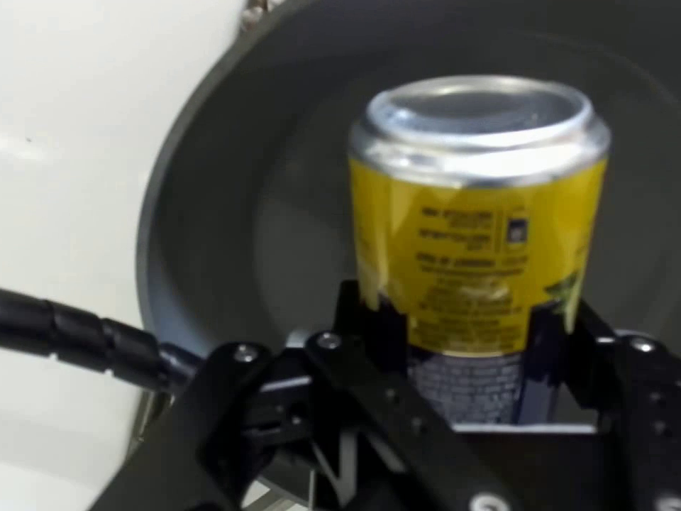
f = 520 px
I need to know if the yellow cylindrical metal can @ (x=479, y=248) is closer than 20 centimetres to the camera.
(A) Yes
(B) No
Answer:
A
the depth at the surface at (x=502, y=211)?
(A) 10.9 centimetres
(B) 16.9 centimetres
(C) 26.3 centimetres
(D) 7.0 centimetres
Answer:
A
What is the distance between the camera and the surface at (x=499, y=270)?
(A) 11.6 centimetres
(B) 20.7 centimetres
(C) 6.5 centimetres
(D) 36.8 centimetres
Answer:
A
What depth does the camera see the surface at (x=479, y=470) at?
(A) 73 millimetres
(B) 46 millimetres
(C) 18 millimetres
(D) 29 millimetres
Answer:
A
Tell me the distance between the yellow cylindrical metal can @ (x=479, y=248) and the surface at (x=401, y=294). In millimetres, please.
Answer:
23 millimetres.
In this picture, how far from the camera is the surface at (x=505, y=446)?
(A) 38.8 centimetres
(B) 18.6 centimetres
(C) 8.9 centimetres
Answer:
C
